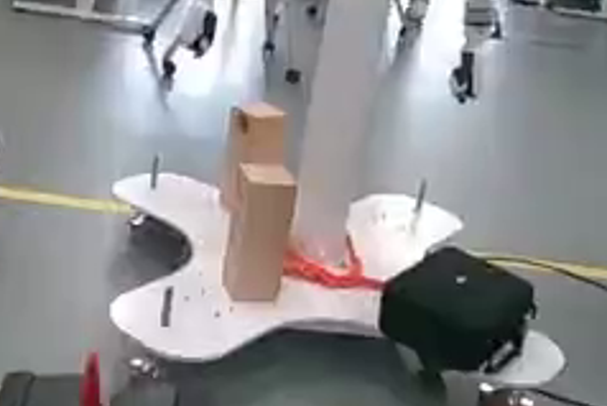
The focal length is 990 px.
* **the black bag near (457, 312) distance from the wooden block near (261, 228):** 37.8 cm.
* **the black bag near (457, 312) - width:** 26.5 cm.
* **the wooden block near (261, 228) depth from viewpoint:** 183.8 cm.
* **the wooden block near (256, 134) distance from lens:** 217.0 cm.
